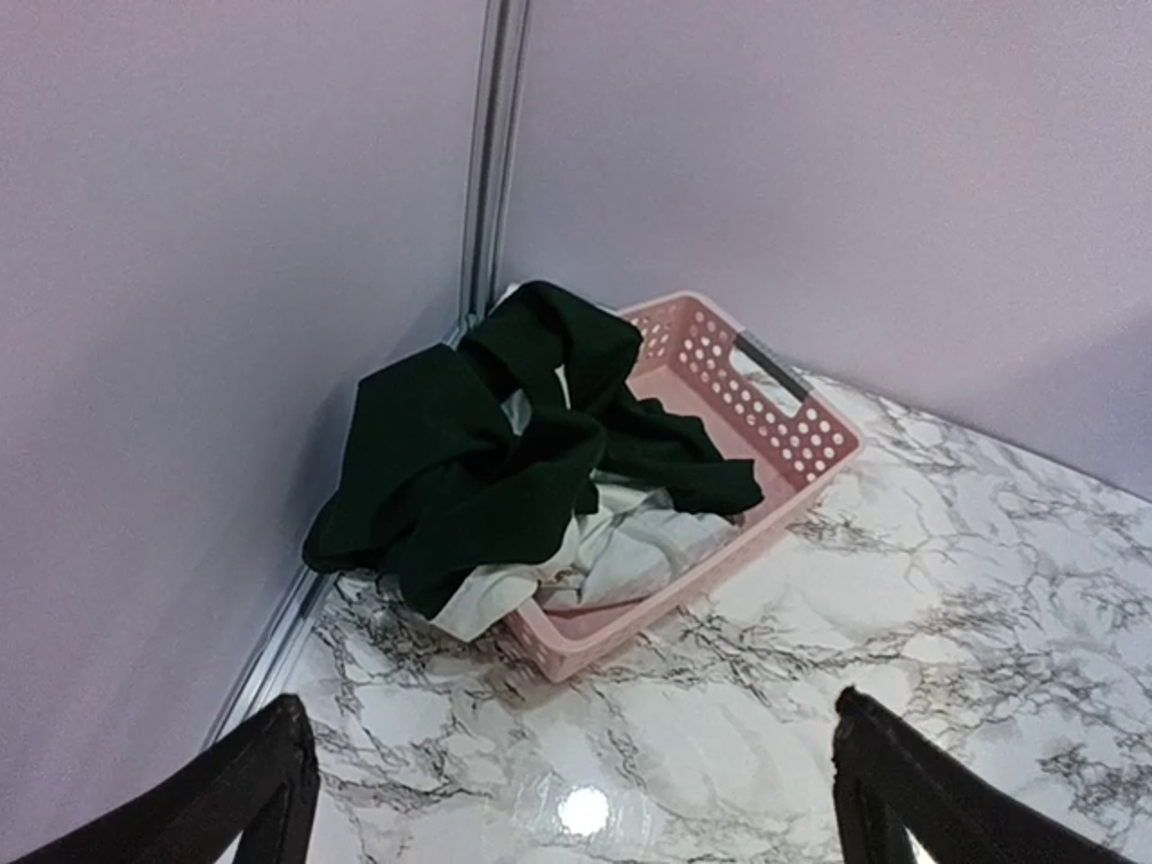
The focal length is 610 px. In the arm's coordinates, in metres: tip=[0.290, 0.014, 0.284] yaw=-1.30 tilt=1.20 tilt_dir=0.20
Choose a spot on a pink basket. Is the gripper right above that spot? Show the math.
Pink basket: at (798, 449)
Where the gripper would land: (488, 843)
Offset right in the picture ~ 0.228 m
Offset up in the picture ~ 0.291 m
Picture right, in the arm's axes = (cos(yaw), sin(yaw)) = (cos(-1.30), sin(-1.30)) = (0.267, -0.964)
Picture up, in the arm's axes = (-sin(yaw), cos(yaw)) = (0.964, 0.267)
Move = offset right * picture right + offset up * picture up = 0.228 * (0.267, -0.964) + 0.291 * (0.964, 0.267) = (0.341, -0.142) m
Target = tip + move = (0.290, 0.014) + (0.341, -0.142) = (0.631, -0.128) m
Length of the move = sqrt(0.341**2 + (-0.142)**2) = 0.369 m
Lined up (within 0.02 m)? 0.369 >= 0.02, so no
